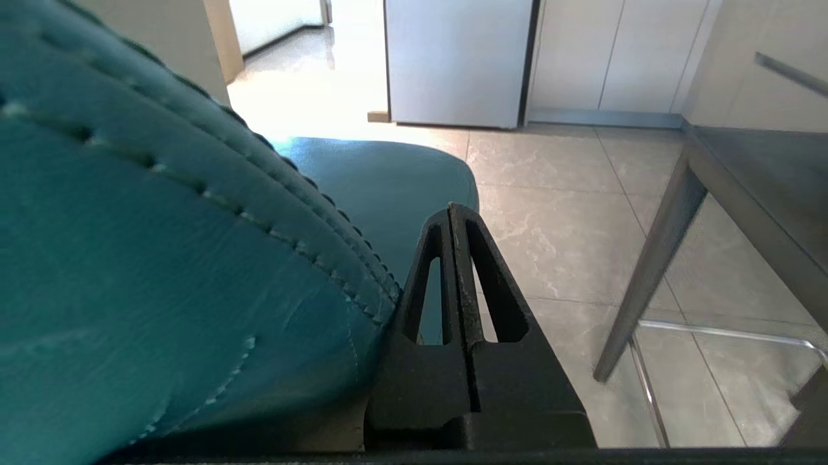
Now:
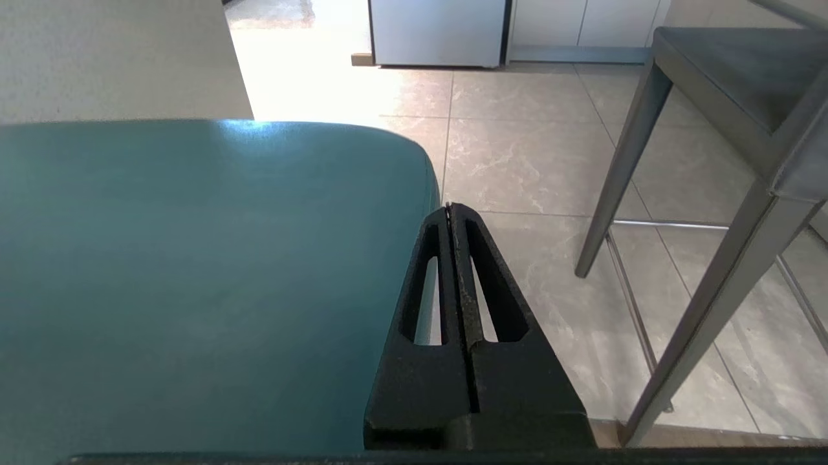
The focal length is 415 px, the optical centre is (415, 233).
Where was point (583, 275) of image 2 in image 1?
[604, 379]
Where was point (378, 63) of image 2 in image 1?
[393, 120]
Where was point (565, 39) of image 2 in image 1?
[586, 102]
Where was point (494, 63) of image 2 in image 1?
[512, 124]
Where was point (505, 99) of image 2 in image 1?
[522, 163]
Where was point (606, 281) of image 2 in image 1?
[629, 388]
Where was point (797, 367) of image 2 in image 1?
out of view
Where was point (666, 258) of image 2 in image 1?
[699, 362]
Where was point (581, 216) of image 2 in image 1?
[601, 304]
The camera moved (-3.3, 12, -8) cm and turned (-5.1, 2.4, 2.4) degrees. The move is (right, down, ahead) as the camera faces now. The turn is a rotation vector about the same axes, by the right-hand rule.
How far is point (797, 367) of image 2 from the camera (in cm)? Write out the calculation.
Match in image 1: out of view, so can't triangulate
Estimated depth ≈ 84.4 cm
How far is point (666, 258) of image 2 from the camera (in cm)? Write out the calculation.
Match in image 1: (699, 362)
Lens distortion: small
With the camera's turn undone = (699, 362) rotated by (5.1, -2.4, -2.4) degrees = (673, 309)
Parallax in y = 309 − 258 = 51 px
Pixels from centre = 309 − 233 = 76 px
Depth = (focal length × move down − pixels from centre × move ahead) ÷ parallax = (415 × 12 − 76 × (-8)) ÷ 51 = (4980 − (-608)) ÷ 51 = 5588 ÷ 51 = 109.6 cm
